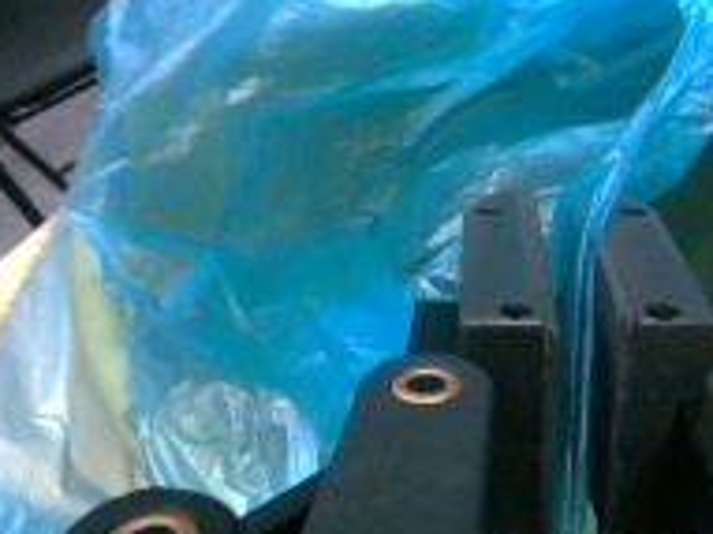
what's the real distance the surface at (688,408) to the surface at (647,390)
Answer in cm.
The distance is about 0.4 centimeters.
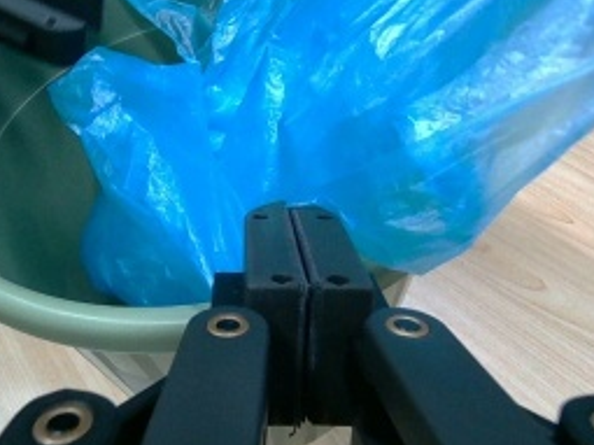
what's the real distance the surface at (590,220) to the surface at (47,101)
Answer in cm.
The distance is about 36.9 centimeters.
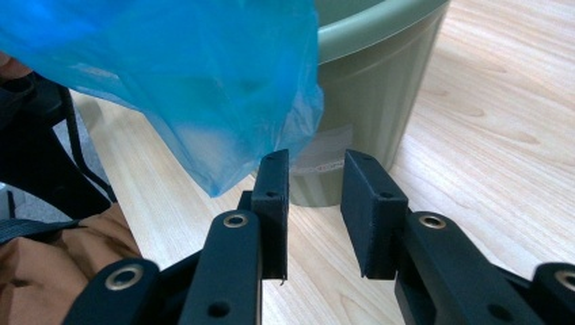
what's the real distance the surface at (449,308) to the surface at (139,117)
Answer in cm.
The distance is about 43.8 centimeters.
